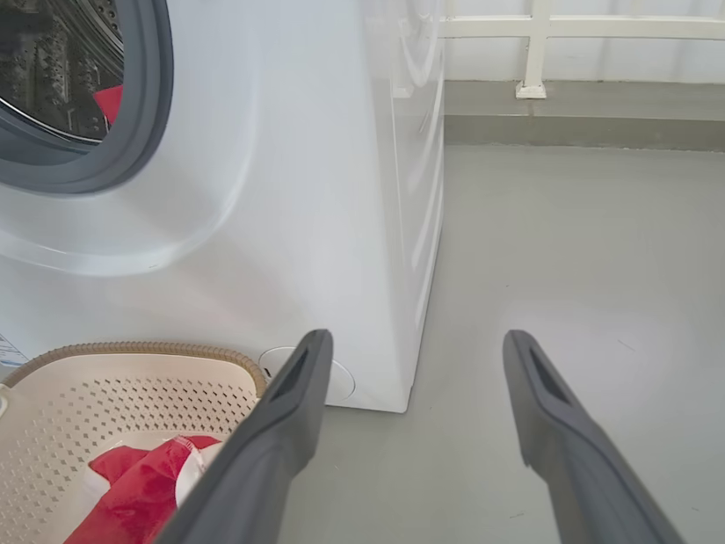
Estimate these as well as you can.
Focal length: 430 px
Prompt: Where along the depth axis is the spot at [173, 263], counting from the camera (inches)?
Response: 15.3

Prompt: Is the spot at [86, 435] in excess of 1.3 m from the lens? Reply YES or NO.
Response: NO

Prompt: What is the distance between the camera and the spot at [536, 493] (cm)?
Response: 41.0

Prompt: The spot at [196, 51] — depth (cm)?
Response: 27.2

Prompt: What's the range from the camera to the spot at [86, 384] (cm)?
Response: 48.7

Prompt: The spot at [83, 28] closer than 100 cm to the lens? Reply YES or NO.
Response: YES

